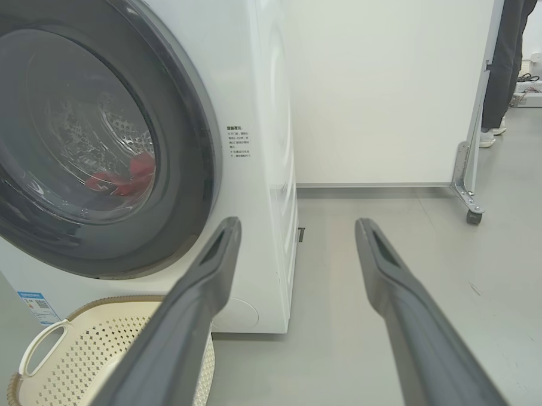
Identify whichever of the point at x=514, y=168 and the castored white partition at x=382, y=80 lies farther from the camera. Answer in a sentence. -> When the point at x=514, y=168 and the castored white partition at x=382, y=80 are compared by camera distance, the farther is the point at x=514, y=168.
quick q: the point at x=422, y=35 under 100 cm from the cam? -> Yes.
Could you estimate how far the point at x=501, y=196 is from the camera? Answer in a sentence. -> In camera coordinates, the point at x=501, y=196 has a depth of 97.9 cm.
The castored white partition at x=382, y=80 from the point at x=318, y=334, distance? Answer in a sentence. -> distance from the castored white partition at x=382, y=80 to the point at x=318, y=334 is roughly 71.5 cm
Estimate the distance between the camera and the point at x=343, y=388. Answer in a sentence. -> Looking through the camera, the point at x=343, y=388 is about 48.9 cm away.
How far back from the lens is the point at x=167, y=70? Answer in a sentence. -> The point at x=167, y=70 sits 30.1 cm from the camera.
Is the point at x=318, y=334 nearer the camera than the point at x=77, y=27, or is it the reverse? Answer in a sentence. -> Measured from the camera, the closer of the point at x=318, y=334 and the point at x=77, y=27 is the point at x=77, y=27.
